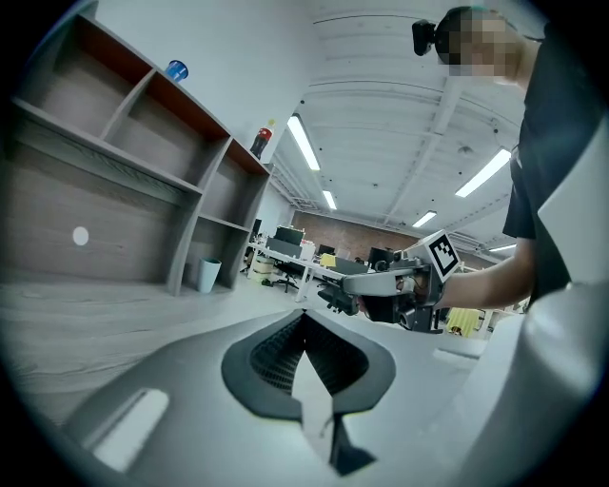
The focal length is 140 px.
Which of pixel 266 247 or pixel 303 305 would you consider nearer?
pixel 303 305

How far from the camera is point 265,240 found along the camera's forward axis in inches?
119.12

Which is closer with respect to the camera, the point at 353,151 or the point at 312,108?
the point at 312,108

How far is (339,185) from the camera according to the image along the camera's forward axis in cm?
360.4

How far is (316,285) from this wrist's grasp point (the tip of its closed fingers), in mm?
4183

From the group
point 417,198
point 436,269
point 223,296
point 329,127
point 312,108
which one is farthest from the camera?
point 417,198

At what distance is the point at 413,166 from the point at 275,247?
2959 mm

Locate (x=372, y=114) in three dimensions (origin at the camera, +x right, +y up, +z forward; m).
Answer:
(0.905, 1.642, 1.425)

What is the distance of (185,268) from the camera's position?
0.469 meters

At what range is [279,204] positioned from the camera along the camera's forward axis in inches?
182.90

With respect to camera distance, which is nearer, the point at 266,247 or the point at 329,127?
the point at 329,127

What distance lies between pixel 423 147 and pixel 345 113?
1.214 m

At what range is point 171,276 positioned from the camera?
0.365m

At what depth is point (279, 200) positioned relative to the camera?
179.96 inches

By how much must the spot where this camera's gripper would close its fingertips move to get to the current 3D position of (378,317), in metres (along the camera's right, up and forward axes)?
(0.116, -0.077, 0.097)

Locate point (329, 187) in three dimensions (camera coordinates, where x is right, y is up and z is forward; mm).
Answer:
(729, 1442, 3863)

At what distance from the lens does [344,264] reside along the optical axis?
2.308 meters

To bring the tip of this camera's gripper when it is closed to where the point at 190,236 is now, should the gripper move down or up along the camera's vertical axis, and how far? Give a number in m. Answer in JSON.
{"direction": "up", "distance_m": 0.061}

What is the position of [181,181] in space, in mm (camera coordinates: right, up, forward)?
(-323, 153, 296)

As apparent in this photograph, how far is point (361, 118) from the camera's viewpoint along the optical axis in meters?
1.550

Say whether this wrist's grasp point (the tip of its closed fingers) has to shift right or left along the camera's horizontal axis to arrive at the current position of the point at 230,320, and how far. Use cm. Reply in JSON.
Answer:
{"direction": "left", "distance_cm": 22.7}

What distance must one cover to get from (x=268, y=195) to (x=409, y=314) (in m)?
4.375

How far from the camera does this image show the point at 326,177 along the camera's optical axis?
3406 mm

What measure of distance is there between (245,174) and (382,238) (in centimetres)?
485.0

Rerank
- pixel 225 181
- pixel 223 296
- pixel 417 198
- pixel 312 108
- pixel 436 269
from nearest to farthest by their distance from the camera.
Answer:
1. pixel 436 269
2. pixel 223 296
3. pixel 225 181
4. pixel 312 108
5. pixel 417 198

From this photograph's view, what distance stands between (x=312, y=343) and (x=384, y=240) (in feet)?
16.887

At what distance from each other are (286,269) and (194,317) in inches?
106.92
